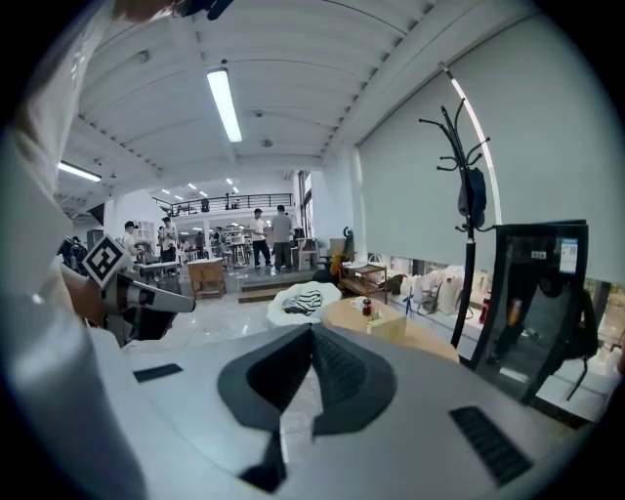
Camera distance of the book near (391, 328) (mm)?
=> 642 millimeters.
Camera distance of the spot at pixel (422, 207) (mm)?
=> 1255 millimeters.
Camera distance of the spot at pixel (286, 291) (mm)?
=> 1965 millimeters.
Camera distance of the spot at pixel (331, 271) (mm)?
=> 2146 millimeters.
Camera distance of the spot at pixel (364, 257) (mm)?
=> 2338 millimeters.
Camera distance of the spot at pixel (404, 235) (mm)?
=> 1528 millimeters.
